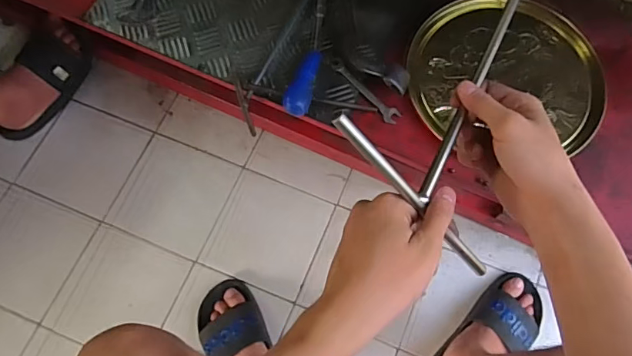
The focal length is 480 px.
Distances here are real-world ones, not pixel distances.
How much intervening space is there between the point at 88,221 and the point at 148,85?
11.63 inches

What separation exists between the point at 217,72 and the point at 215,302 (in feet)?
1.352

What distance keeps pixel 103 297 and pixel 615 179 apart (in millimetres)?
844

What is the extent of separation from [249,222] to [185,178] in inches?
6.31

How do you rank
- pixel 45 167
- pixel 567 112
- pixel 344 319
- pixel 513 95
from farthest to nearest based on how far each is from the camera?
1. pixel 45 167
2. pixel 567 112
3. pixel 513 95
4. pixel 344 319

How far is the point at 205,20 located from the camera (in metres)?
0.679

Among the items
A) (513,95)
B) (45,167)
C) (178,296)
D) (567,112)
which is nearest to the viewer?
(513,95)

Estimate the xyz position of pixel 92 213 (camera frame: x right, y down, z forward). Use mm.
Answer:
(-424, 66, 939)

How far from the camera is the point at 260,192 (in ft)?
3.046

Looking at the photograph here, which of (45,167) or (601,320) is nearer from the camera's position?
(601,320)

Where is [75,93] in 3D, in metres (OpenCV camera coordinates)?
(-0.492, -0.174, 1.007)

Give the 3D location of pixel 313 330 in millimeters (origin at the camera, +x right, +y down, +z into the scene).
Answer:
(-1, 94, 295)

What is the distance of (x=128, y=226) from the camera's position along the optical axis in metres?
0.930

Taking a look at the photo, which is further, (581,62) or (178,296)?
(178,296)

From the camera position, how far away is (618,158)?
585 mm

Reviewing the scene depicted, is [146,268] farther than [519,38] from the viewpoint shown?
Yes

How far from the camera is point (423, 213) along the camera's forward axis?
1.143ft

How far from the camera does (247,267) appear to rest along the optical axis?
887 mm

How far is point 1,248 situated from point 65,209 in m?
0.128

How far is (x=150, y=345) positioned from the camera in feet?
1.186

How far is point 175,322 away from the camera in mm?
856

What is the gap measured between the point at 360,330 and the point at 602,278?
16.3cm

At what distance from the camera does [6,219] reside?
0.949 meters
